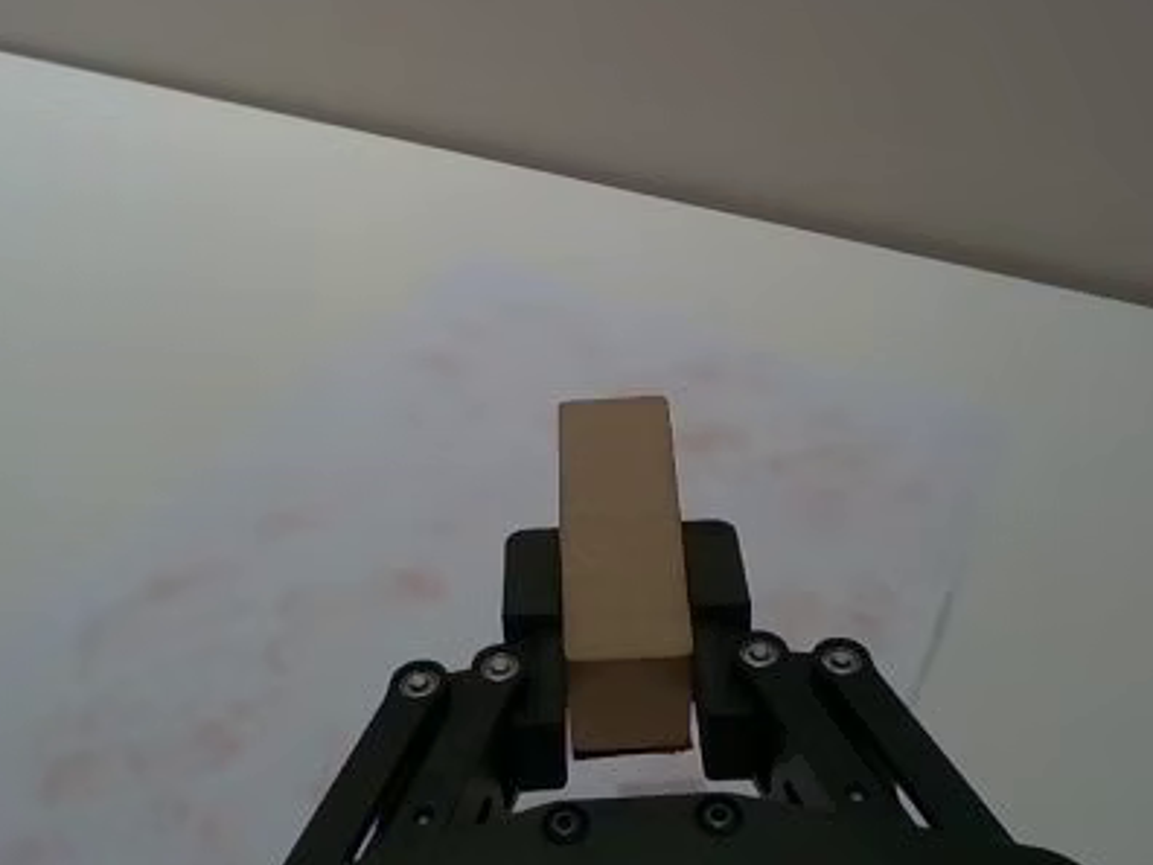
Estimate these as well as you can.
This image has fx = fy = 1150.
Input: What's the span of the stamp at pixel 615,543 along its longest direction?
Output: close to 5.2 centimetres
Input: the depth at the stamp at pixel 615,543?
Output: 16.9 centimetres.
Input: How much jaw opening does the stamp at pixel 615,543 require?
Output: My estimate is 1.8 centimetres.
